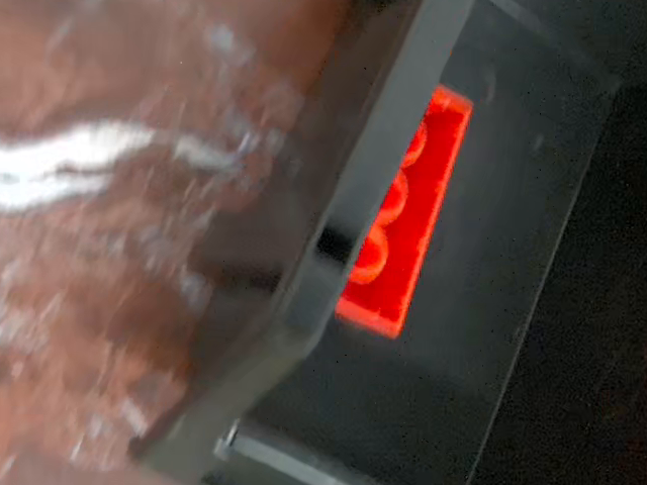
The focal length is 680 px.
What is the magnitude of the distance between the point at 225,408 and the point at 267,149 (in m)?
0.09

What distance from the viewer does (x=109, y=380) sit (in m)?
0.18

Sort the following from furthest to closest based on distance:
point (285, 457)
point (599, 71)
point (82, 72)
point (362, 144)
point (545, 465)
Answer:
point (599, 71) > point (545, 465) > point (82, 72) > point (285, 457) > point (362, 144)

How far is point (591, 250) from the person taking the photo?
0.23 metres

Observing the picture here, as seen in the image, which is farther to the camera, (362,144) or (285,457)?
(285,457)

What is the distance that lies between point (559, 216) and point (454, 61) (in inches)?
2.39

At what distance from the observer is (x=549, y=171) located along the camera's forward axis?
243 mm

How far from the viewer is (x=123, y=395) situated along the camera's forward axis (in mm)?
185

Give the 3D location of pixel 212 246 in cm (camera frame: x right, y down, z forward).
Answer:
(-3.3, 0.1, 19.6)

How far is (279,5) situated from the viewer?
0.20m

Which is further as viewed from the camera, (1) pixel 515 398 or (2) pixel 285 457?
(1) pixel 515 398

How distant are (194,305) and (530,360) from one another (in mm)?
109

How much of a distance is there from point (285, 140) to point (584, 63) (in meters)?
0.11

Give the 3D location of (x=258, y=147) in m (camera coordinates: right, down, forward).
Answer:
(-0.020, -0.027, 0.202)

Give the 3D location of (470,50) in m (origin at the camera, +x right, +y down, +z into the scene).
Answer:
(0.046, -0.060, 0.231)

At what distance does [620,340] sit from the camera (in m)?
0.21

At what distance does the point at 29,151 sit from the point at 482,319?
14.8 centimetres

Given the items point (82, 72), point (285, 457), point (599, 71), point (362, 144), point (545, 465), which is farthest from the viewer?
point (599, 71)

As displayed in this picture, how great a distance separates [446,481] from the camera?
226 millimetres

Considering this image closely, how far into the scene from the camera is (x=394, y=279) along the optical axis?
19.5 cm

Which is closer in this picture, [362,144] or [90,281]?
[362,144]

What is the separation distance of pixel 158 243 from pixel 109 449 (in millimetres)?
54

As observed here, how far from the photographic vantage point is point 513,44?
238 millimetres
